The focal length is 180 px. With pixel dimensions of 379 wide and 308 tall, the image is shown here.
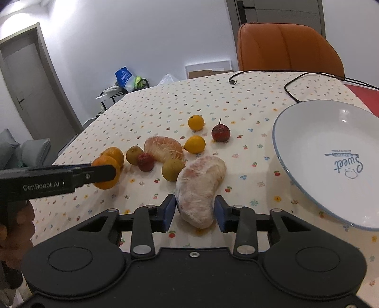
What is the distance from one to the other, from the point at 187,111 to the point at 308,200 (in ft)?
0.89

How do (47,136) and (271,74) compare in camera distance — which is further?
(47,136)

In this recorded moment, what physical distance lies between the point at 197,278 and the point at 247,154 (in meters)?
0.18

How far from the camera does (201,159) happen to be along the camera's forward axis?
0.18 m

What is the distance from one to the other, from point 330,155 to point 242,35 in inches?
20.00

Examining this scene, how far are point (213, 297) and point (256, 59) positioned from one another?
0.60 metres

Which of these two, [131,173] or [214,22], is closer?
[131,173]

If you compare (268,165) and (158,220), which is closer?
(158,220)

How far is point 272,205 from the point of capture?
155 millimetres

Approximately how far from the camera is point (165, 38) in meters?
1.44

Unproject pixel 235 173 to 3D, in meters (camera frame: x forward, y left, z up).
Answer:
(0.195, -0.045, -0.019)

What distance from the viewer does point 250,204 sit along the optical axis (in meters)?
0.16

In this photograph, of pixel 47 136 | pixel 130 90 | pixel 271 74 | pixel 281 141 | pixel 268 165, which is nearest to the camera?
pixel 281 141

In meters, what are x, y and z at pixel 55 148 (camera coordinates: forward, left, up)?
(2.039, 2.083, 0.132)

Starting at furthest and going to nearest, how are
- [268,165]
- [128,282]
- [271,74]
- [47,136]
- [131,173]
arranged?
[47,136] → [271,74] → [131,173] → [268,165] → [128,282]

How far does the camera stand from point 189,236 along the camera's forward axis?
15.0cm

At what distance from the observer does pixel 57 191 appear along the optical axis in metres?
0.11

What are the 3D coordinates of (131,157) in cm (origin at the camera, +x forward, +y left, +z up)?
(23.8, 9.0, 0.0)

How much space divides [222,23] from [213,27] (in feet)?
0.32

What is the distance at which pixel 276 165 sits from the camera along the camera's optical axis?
18.8 centimetres

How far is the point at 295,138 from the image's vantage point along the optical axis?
7.51 inches

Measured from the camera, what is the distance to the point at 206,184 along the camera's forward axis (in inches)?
5.64

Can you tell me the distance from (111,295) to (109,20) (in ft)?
7.30
